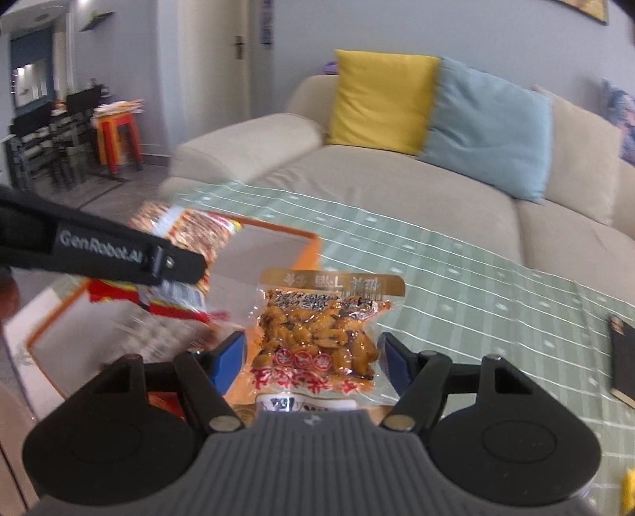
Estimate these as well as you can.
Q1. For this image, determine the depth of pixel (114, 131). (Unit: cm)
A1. 179.7 cm

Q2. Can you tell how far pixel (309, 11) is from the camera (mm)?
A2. 1083 mm

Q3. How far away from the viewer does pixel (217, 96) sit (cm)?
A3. 229.0 cm

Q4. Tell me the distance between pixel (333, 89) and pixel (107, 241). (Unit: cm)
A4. 127.0 cm

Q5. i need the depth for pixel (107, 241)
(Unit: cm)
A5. 8.8 cm

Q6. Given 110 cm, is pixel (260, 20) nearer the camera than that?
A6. nope

